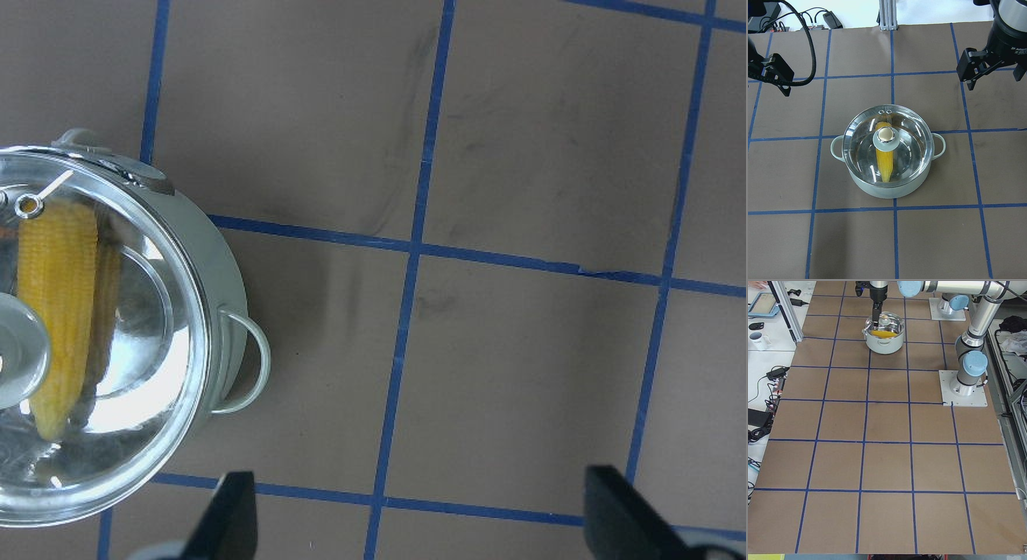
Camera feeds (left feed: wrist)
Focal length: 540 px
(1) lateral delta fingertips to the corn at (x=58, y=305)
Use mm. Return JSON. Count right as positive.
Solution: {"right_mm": -236}
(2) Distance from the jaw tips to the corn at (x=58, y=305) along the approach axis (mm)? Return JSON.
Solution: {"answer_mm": 223}
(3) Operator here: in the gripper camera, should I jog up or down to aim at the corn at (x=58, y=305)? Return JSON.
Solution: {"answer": "up"}
